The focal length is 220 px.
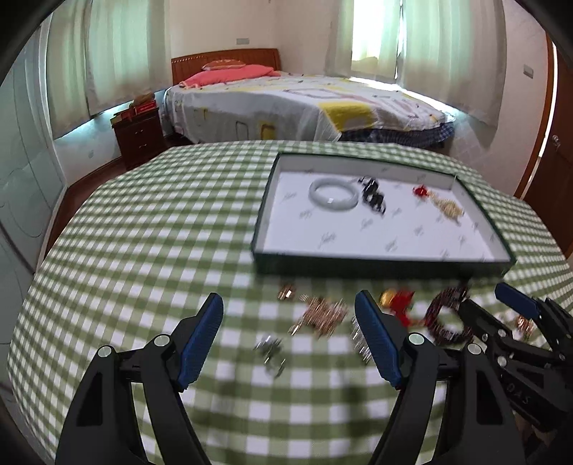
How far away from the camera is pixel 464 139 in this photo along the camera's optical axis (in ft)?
3.794

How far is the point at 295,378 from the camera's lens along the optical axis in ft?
0.456

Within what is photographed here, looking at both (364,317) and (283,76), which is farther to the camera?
(283,76)

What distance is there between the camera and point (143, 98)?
1.336 metres

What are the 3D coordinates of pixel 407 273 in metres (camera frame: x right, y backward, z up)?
(0.113, -0.188, -0.032)

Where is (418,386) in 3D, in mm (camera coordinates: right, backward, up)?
(41, -49, -47)

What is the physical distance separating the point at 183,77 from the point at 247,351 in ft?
8.170

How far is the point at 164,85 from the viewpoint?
4.897ft

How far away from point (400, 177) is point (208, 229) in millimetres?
311

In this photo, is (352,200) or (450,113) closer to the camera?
(352,200)

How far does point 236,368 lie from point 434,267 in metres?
0.197

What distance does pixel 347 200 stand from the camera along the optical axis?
275 mm

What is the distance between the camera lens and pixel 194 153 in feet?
1.440

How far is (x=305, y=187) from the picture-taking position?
1.020 ft

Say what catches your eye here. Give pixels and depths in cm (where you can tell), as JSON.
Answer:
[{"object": "rose-gold chain", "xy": [322, 317]}, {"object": "pale bangle", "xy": [333, 189]}, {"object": "dark cord pendant", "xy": [372, 195]}, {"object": "red charm", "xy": [420, 190], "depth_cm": 29.8}, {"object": "wooden nightstand", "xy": [138, 134], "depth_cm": 144.1}, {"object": "pearl strand", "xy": [449, 207]}]

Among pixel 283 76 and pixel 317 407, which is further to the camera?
pixel 283 76

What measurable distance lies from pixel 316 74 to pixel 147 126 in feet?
5.885

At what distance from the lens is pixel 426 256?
0.722 feet
